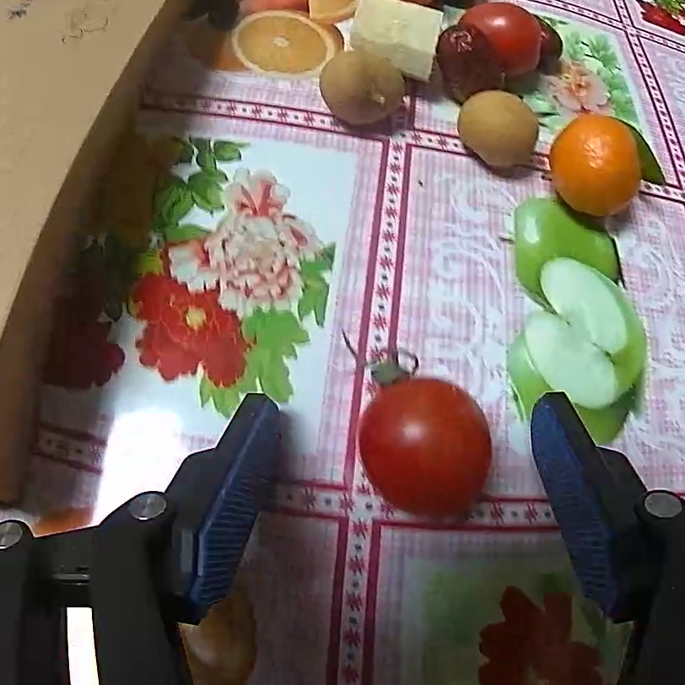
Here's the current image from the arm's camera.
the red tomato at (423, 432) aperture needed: 3 cm
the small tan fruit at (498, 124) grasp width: 3 cm
